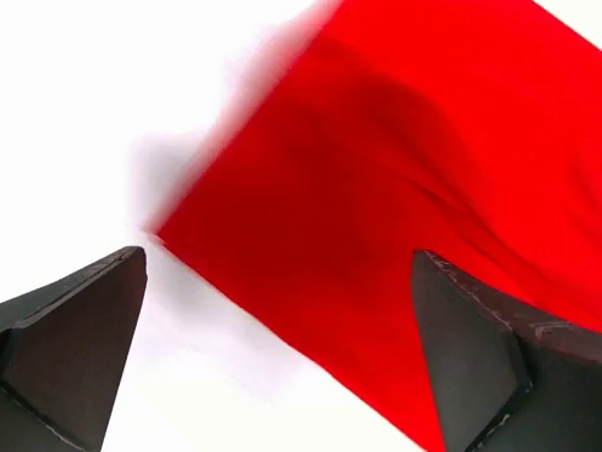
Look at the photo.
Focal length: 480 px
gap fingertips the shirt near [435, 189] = 3.3 in
